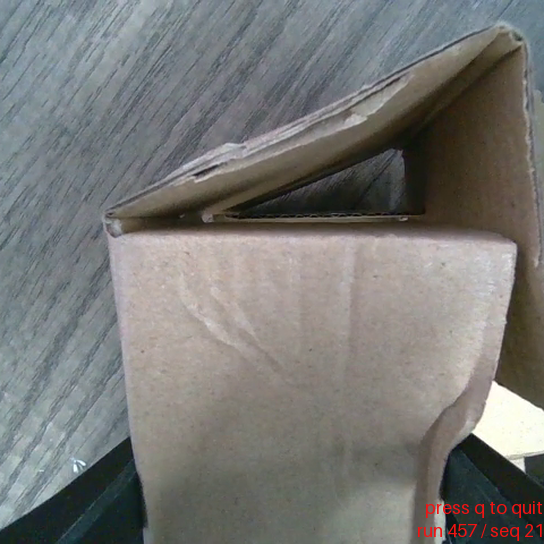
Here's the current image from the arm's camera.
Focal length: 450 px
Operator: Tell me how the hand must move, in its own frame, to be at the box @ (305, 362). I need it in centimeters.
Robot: right by 0.1 centimetres, up by 3.1 centimetres, back by 1.6 centimetres
